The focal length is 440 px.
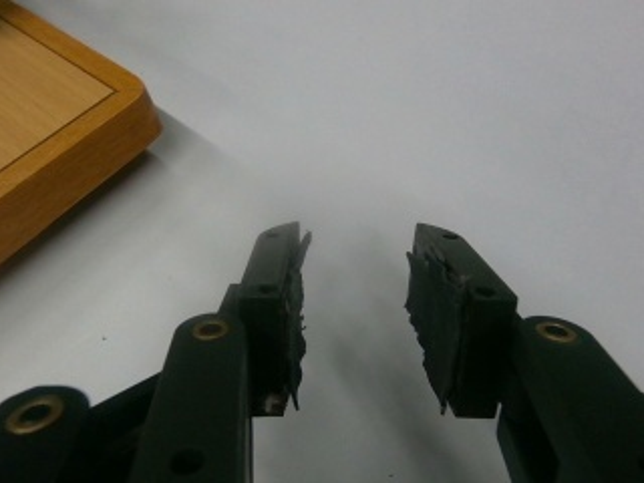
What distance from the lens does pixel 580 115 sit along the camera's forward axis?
18.8 cm

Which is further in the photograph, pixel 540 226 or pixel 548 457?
pixel 540 226

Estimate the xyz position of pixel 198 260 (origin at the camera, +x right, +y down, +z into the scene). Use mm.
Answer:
(-42, 6, 147)

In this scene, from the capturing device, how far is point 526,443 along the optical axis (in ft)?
0.219

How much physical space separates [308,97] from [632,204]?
0.438 ft

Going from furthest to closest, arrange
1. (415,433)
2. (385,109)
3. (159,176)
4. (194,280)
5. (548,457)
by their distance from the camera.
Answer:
(385,109)
(159,176)
(194,280)
(415,433)
(548,457)

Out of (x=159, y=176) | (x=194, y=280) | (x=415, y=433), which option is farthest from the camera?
(x=159, y=176)

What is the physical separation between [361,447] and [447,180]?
100 mm

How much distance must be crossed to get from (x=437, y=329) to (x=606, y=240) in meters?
0.108

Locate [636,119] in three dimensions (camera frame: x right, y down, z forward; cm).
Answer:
(13.4, -5.2, 18.8)

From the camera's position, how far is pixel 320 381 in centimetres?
12.9

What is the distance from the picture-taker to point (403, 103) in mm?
188

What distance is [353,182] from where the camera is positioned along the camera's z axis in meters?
0.166

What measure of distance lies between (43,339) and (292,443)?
8.2 centimetres

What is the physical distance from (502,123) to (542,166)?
0.025m

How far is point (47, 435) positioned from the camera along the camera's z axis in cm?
5.2

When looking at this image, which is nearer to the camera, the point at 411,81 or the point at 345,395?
the point at 345,395

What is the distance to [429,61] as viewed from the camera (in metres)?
0.202

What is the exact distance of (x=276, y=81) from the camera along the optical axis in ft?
0.631

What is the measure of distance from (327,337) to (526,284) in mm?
69

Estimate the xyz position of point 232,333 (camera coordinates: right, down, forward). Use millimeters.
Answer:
(-14, 15, 69)

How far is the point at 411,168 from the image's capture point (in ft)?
0.558

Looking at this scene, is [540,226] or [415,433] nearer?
[415,433]
